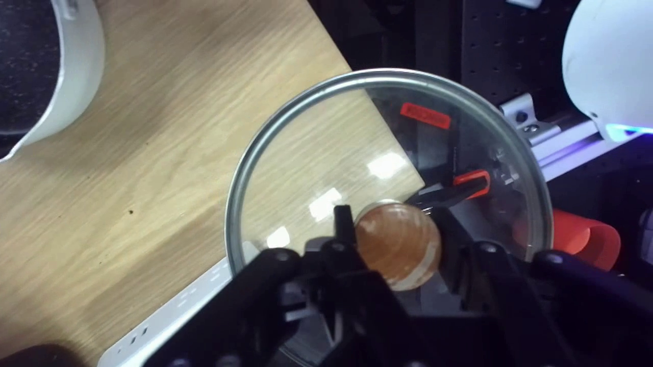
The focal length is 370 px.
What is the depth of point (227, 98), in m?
0.320
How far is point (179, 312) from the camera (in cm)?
32.0
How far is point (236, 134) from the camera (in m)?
0.331
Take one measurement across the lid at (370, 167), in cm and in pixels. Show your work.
True size ≈ 17.8 cm
Edge pixels: (235, 174), (535, 160)
Apparent size = √((535 − 235)² + (174 − 160)²) = 300 px
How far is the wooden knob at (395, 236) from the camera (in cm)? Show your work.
True size ≈ 3.7 cm
Edge pixels: (375, 207), (426, 281)
Apparent size = √((426 − 375)² + (281 − 207)²) = 90 px
Distance = focal length × true size ÷ apparent size = 370 × 3.7 ÷ 90 = 15.2 cm
